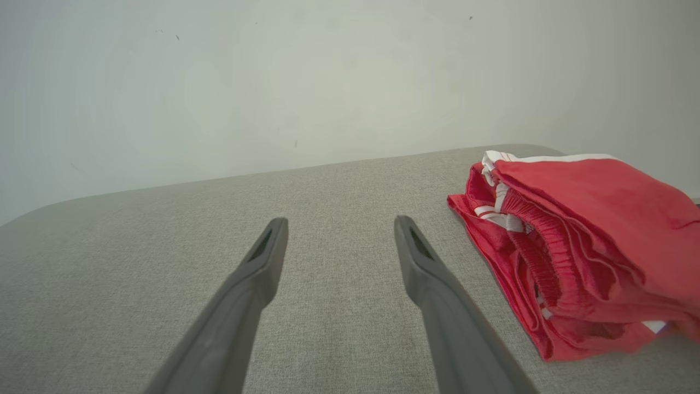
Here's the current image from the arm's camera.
Tell me how far into the scene pixel (237, 339) sits, measured from the camera. Measure in mm. Format: JSON
=> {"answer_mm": 66}
quick check: pixel (395, 304) or pixel (248, 151) closer to cam? Format: JSON
=> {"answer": "pixel (395, 304)"}
Does the gap between the lens and pixel (306, 340) exceed 500 mm? Format: JSON
=> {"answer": false}
